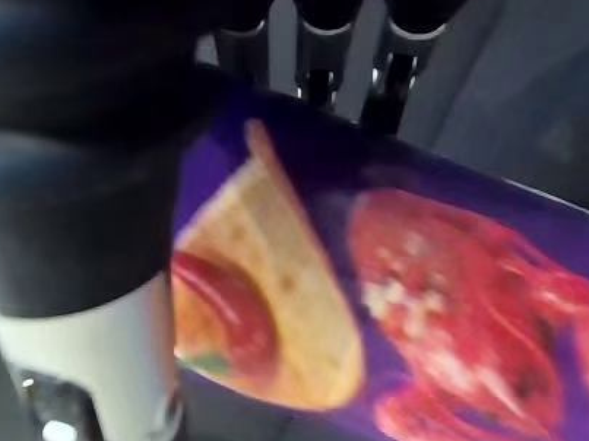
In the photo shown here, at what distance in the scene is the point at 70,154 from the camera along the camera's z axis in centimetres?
4.8

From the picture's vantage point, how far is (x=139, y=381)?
7.2cm

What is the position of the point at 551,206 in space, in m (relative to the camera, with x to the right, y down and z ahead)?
(0.055, -0.003, 0.101)

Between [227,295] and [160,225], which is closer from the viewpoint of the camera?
[160,225]

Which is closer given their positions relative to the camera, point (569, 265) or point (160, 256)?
point (160, 256)

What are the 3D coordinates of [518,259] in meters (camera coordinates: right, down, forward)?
(0.043, 0.007, 0.091)

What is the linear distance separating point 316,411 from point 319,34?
0.087 meters

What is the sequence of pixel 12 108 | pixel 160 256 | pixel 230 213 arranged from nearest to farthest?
pixel 12 108 → pixel 160 256 → pixel 230 213

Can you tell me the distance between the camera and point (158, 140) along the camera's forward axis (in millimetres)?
53

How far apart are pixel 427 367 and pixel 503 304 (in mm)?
19

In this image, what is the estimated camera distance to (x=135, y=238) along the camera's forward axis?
60 millimetres

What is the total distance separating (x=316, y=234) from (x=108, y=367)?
44mm

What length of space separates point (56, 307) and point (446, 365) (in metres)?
0.073

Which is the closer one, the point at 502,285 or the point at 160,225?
the point at 160,225

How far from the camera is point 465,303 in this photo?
0.090m

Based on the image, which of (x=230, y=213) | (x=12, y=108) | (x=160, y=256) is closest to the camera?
(x=12, y=108)

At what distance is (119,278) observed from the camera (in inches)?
2.44

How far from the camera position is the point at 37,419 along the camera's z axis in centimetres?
7.1

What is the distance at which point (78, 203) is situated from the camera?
5.2 centimetres

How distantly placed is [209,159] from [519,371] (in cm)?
7.3

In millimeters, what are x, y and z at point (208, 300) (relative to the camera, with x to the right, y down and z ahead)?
(-18, 16, 89)

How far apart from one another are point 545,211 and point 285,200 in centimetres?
5.6

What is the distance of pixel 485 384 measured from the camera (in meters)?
0.092
